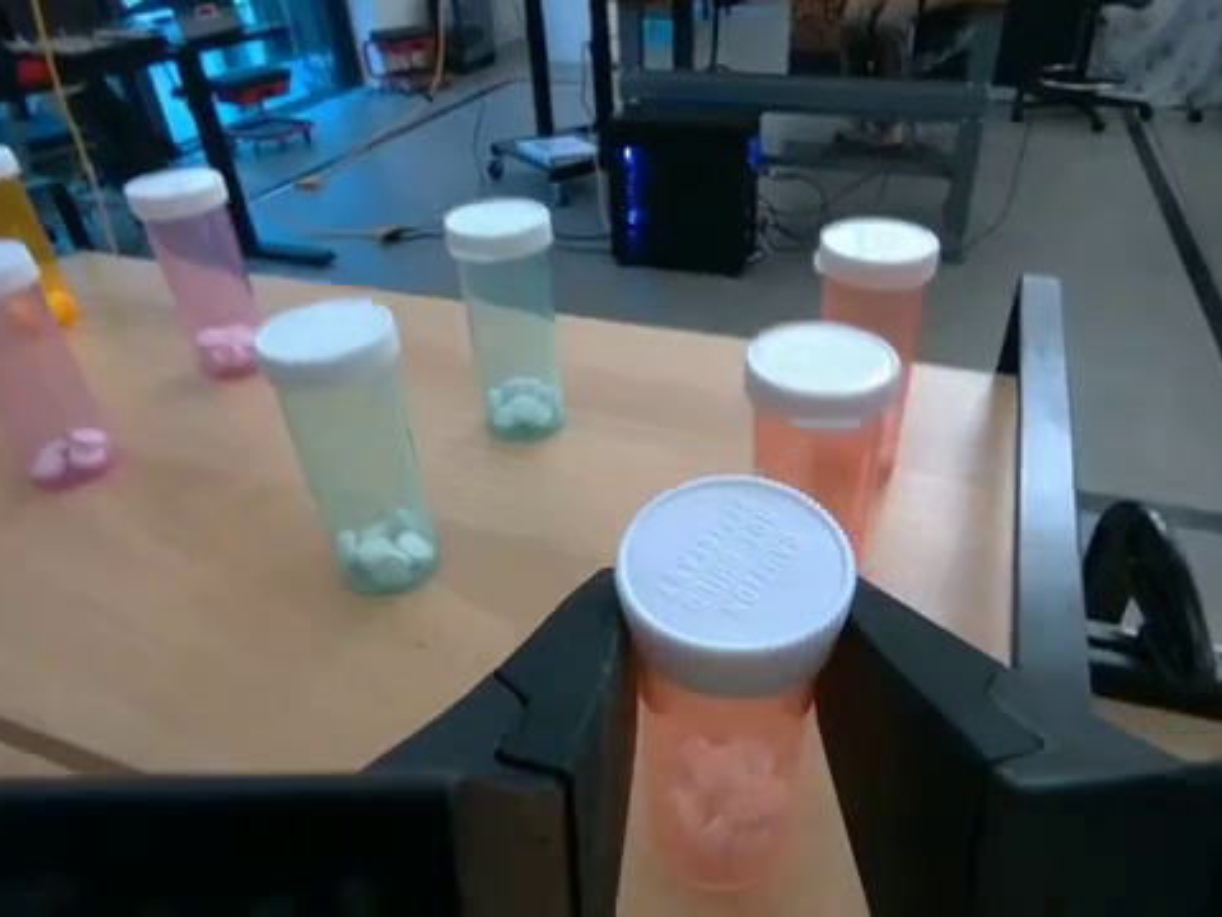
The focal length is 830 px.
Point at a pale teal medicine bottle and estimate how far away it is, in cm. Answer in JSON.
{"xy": [327, 345], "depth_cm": 15.4}
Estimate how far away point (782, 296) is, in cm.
259.0
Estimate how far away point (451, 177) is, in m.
3.648
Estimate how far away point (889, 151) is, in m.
3.052
